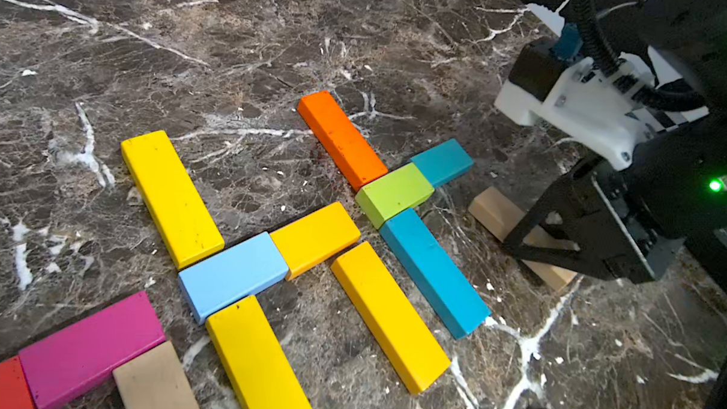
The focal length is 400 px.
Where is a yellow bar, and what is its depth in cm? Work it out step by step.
Location: (274, 400)
Edges: (242, 407), (297, 380)
Size in pixels = sqrt((297 - 242)^2 + (407 - 380)^2) = 61 px
Actual size: about 3.1 cm
Depth = focal length * actual size / size in pixels = 400 * 3.1 / 61 = 20.3 cm
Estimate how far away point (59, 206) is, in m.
0.246
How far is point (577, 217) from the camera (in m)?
0.255
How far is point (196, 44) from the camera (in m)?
0.354
